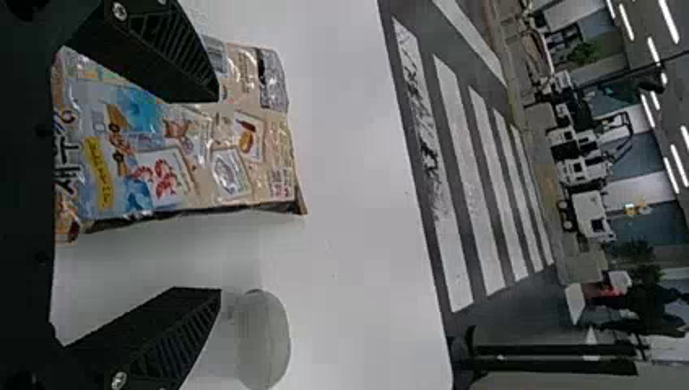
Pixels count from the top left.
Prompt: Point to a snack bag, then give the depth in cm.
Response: <244, 147>, 30 cm

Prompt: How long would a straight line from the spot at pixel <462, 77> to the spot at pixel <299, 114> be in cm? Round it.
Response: 394 cm

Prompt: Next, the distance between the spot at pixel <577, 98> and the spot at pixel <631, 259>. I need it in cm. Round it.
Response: 601 cm

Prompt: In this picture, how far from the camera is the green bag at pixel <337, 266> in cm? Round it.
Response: can't see any green bag

